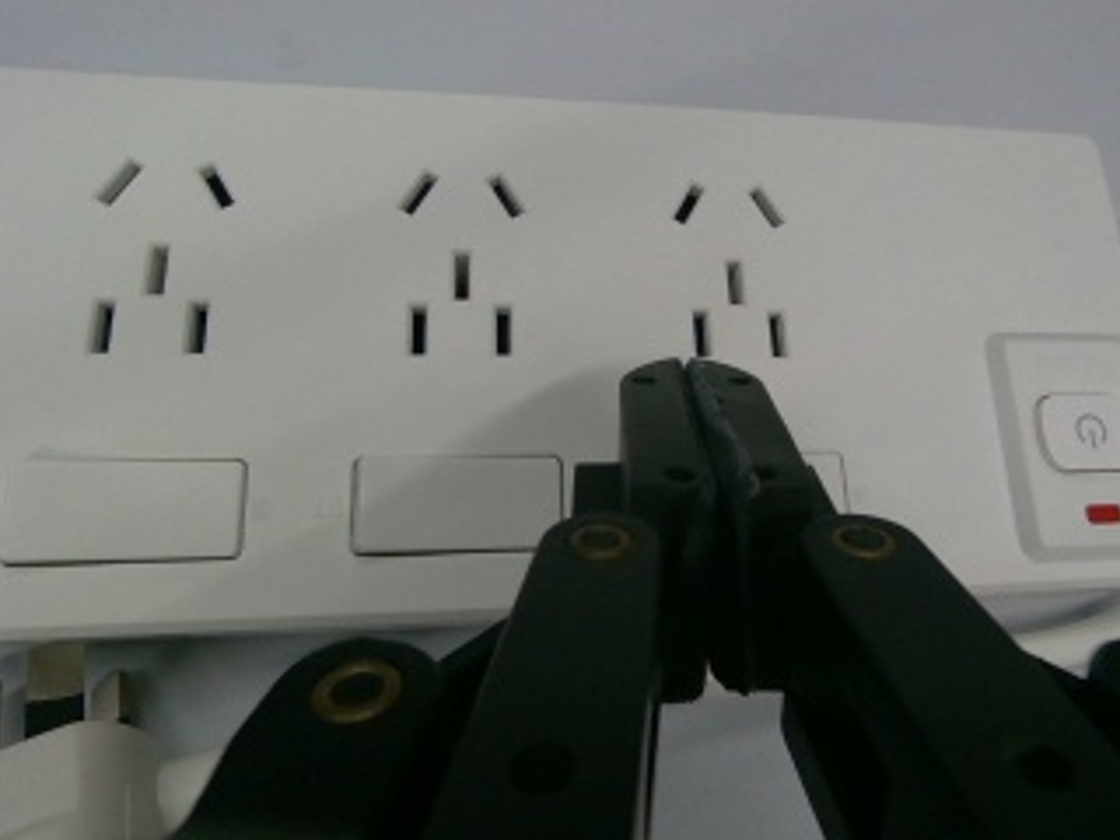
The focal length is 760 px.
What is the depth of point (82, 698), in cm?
10.2
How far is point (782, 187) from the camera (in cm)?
12.8
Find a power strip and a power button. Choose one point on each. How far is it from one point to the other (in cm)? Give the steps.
Power strip: pixel (281, 306), depth ≈ 11.2 cm
Power button: pixel (1090, 421), depth ≈ 12.5 cm
Offset in the image plane ≈ 12.8 cm
Depth offset = 12.5 - 11.2 = 1.3 cm
Straight-line distance = sqrt(offset in the image plane^2 + depth offset^2) = sqrt(12.8^2 + 1.3^2) = 12.9 cm
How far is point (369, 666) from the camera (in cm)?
6.1
